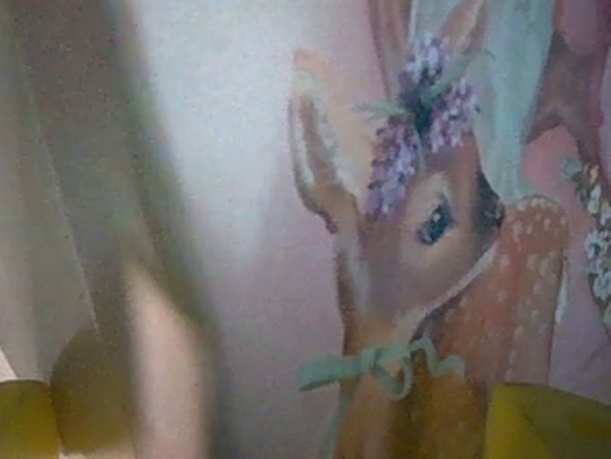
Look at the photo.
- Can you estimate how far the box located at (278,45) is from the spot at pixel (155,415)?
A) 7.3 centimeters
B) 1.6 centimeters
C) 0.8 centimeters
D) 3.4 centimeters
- D) 3.4 centimeters
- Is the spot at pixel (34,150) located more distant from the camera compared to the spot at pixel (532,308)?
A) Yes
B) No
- B) No
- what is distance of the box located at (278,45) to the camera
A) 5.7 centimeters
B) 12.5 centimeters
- A) 5.7 centimeters
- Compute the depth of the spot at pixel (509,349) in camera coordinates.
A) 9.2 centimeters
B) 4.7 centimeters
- A) 9.2 centimeters
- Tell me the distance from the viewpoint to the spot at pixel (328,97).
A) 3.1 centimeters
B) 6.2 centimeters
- B) 6.2 centimeters
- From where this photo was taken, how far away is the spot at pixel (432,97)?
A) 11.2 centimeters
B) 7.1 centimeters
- B) 7.1 centimeters
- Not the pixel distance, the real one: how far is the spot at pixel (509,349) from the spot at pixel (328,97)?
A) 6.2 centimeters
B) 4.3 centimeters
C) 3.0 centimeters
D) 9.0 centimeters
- B) 4.3 centimeters
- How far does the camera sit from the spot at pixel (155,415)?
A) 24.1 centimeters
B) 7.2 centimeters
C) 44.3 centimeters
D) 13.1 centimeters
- B) 7.2 centimeters
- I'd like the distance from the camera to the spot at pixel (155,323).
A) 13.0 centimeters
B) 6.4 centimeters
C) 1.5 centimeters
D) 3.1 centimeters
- B) 6.4 centimeters
